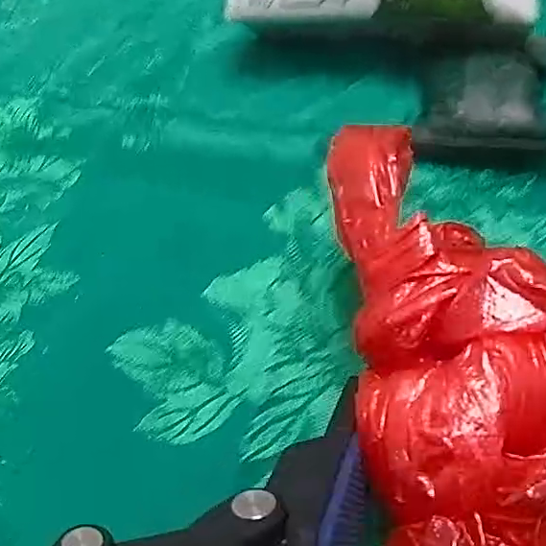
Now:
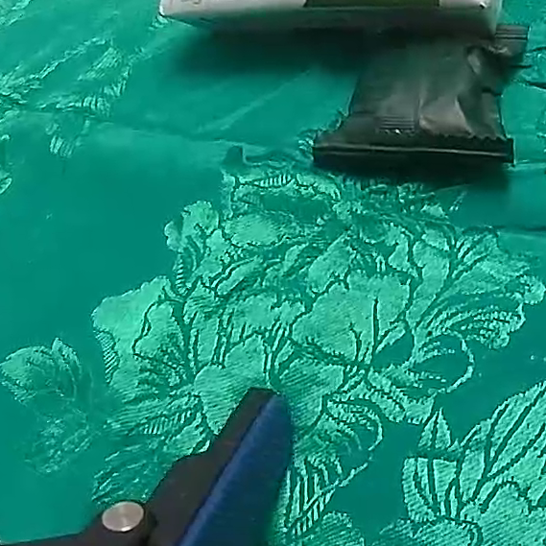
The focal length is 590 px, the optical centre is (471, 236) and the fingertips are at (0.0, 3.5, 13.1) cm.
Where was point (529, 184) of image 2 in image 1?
out of view
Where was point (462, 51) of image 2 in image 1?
[513, 60]
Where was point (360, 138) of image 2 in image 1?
[445, 134]
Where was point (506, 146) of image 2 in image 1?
out of view
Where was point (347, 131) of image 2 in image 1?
[432, 128]
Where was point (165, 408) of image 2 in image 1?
[303, 371]
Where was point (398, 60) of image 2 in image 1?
[460, 67]
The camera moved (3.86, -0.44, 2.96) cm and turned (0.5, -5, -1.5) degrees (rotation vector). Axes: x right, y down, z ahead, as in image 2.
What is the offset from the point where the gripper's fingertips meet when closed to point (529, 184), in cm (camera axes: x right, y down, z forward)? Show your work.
Same point in image 1: out of view, so can't triangulate
Depth ~ 15.8 cm
Right of the camera = (x - centre x) * depth / focal length = (529 - 471) * 15.8 / 590 = 1.6 cm
Down from the camera = (y - centre y) * depth / focal length = (184 - 236) * 15.8 / 590 = -1.4 cm
Offset = (right, down, depth) - fingertips = (1.6, -1.4, 15.8) - (0.0, 3.5, 13.1) = (1.6, -4.9, 2.7) cm
Between the fingers? no
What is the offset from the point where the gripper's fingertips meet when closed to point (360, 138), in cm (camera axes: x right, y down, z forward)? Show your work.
Same point in image 1: (445, 134)
Lens distortion: small
With the camera's turn undone = (445, 134) rotated by (-0.5, 5, 1.5) degrees = (499, 139)
Disparity in x = 499 - 360 = 139 px
Pixels from centre = 499 - 471 = 28 px
Depth = (focal length * move right - pixels from centre * move ahead) / disparity = (590 * 3.86 - 28 * 2.96) / 139 = (2277.4 - 82.88) / 139 = 2194.52 / 139 = 15.8 cm
Right of the camera = (x - centre x) * depth / focal length = (360 - 471) * 15.8 / 590 = -3.0 cm
Down from the camera = (y - centre y) * depth / focal length = (138 - 236) * 15.8 / 590 = -2.6 cm
Offset = (right, down, depth) - fingertips = (-3.0, -2.6, 15.8) - (0.0, 3.5, 13.1) = (-3.0, -6.1, 2.7) cm
Between the fingers? no
